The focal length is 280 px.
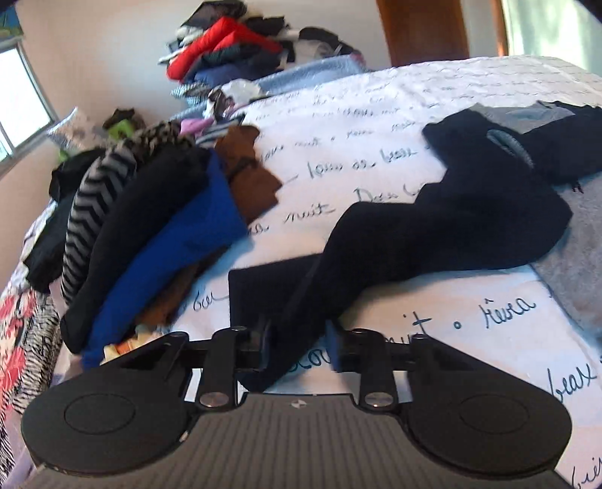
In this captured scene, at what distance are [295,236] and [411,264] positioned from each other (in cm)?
10.7

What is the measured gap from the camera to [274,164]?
1.076ft

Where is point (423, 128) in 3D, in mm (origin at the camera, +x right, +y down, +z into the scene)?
(162, -161, 311)

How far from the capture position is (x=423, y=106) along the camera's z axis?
36.1 cm

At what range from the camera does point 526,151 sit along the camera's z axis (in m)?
0.19

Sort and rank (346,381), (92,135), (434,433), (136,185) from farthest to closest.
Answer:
1. (92,135)
2. (136,185)
3. (346,381)
4. (434,433)

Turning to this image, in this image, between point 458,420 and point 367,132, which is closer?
point 458,420

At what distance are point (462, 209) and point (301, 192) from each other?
0.518 feet

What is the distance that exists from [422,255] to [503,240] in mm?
67

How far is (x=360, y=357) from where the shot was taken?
0.09m

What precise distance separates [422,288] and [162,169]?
0.24 metres

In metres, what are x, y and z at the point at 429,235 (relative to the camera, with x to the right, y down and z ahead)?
(0.084, -0.011, 0.163)

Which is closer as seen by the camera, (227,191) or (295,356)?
(295,356)

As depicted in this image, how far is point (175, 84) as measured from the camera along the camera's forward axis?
1.93 metres

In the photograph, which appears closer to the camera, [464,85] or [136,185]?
[136,185]

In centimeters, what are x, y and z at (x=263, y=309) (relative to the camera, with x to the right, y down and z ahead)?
(-2.0, 3.4, 16.6)

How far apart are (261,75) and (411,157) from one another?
1.48 metres

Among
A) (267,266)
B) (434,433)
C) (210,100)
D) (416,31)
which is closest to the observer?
(434,433)

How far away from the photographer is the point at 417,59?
1946 mm

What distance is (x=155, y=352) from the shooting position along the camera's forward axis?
0.08 m

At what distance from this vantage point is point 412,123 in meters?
0.33

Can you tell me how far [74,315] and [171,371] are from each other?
0.30m

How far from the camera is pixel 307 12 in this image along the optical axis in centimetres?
164.4
